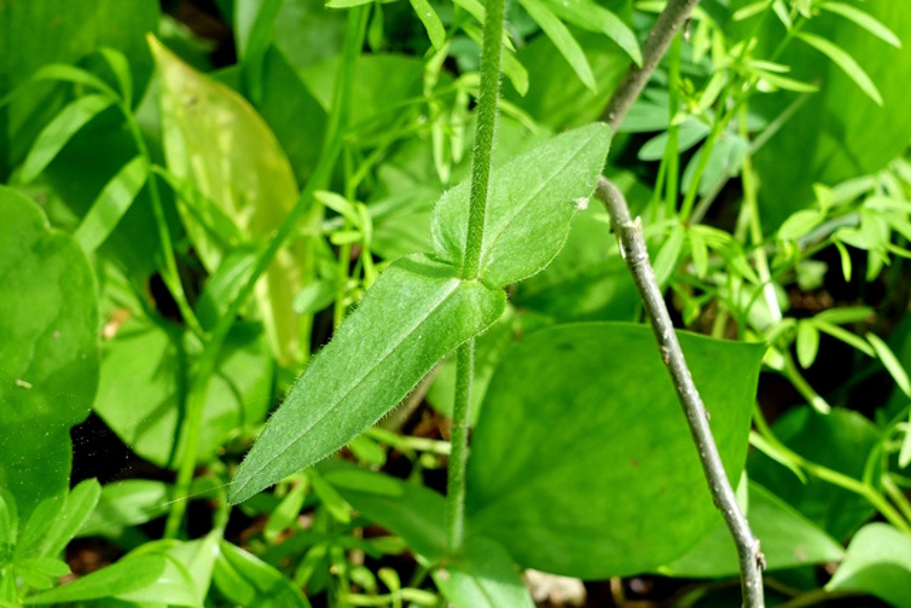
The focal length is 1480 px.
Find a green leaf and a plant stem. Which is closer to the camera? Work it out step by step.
Green leaf: pixel (232, 181), depth ≈ 30.1 cm
Plant stem: pixel (460, 450), depth ≈ 24.0 cm
Depths: 24.0 < 30.1
Closer: plant stem
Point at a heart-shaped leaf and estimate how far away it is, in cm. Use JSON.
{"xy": [604, 449], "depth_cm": 25.4}
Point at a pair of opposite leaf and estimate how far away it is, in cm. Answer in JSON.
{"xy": [429, 306], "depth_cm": 21.2}
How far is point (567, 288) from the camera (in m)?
0.303
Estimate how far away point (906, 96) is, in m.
0.296
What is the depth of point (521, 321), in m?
0.303
